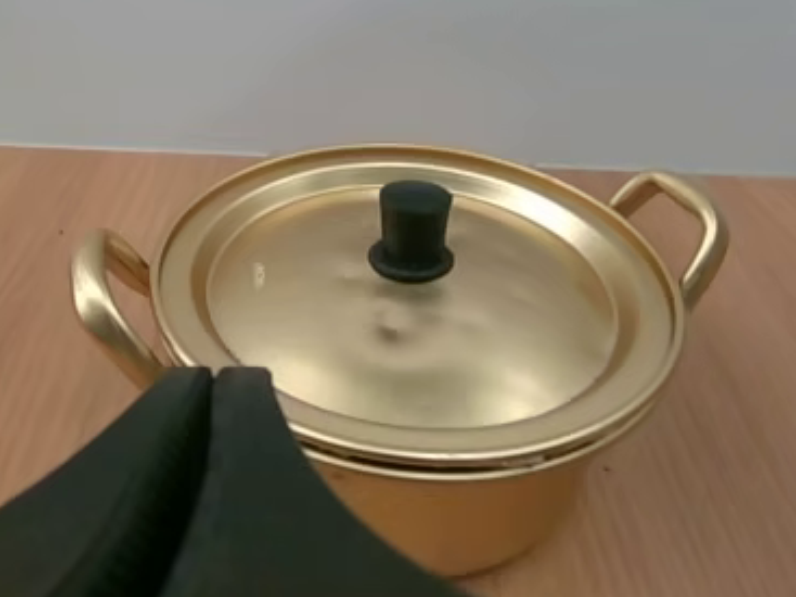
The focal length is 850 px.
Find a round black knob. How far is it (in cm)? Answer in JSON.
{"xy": [411, 252], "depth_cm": 26.7}
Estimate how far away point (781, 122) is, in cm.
47.9
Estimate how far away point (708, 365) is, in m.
0.348
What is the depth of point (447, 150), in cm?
33.8
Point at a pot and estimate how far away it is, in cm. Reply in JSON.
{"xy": [463, 324], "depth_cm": 25.0}
